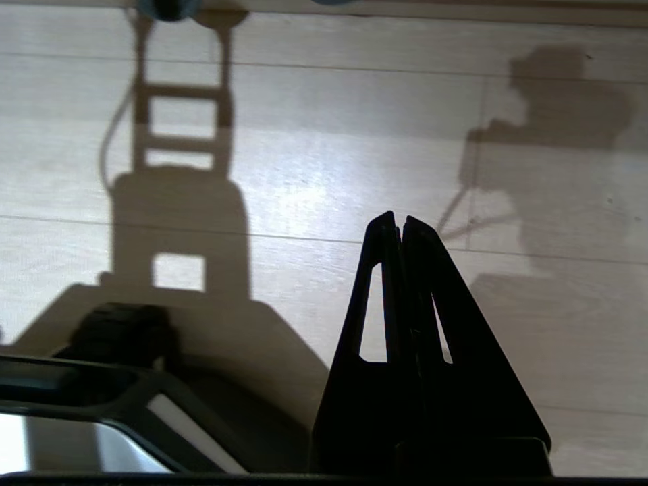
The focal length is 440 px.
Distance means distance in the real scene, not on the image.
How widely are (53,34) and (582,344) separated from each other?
72.0 centimetres

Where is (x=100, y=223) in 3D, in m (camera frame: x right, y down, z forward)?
(-0.279, -0.025, 0.576)

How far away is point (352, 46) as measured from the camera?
0.473 meters

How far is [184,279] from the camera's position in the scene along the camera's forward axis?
571mm

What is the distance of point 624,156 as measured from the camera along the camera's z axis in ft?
1.457

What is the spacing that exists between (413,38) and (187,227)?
345mm

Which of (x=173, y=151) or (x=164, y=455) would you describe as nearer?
(x=164, y=455)

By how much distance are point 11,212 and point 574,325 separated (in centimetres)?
71.7

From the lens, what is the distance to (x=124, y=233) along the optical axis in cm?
57.2

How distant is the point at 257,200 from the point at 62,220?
0.847 ft

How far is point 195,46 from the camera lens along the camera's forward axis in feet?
1.657

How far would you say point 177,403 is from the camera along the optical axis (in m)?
0.379

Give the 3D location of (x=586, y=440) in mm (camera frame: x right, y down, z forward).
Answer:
(331, 250, 518)

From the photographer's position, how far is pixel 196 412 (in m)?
0.389

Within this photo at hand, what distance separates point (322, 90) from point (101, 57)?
0.858ft

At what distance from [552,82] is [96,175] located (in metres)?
0.543

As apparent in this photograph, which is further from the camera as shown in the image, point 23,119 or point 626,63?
point 23,119

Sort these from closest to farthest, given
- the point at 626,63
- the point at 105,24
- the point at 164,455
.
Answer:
1. the point at 164,455
2. the point at 626,63
3. the point at 105,24

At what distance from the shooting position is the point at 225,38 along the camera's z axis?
49.7cm

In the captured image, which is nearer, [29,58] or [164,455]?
[164,455]

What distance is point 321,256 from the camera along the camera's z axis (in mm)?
532

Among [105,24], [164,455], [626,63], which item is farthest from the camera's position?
[105,24]

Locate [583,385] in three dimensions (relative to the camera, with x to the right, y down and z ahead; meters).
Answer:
(0.318, 0.175, 0.504)
